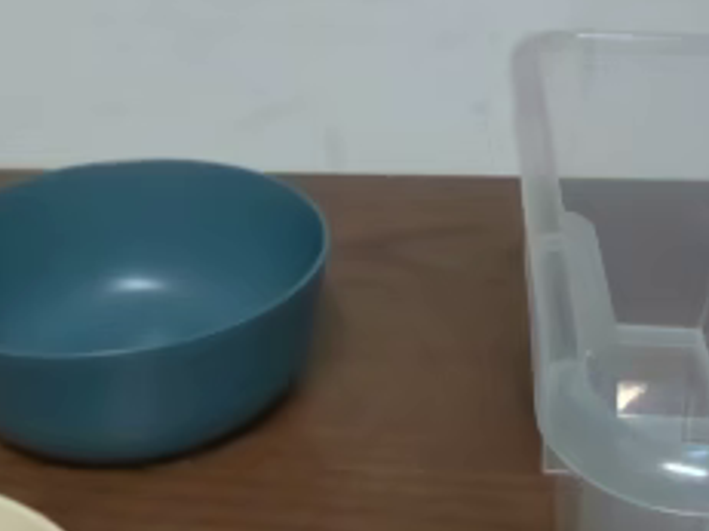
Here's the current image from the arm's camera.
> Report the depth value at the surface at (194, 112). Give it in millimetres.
613 mm
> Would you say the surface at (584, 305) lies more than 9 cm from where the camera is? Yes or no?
yes
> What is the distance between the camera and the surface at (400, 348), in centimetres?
45.0 cm
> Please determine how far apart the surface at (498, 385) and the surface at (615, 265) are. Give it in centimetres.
7.1 cm
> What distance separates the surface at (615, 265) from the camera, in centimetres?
42.3 cm
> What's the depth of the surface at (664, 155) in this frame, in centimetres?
40.1 cm
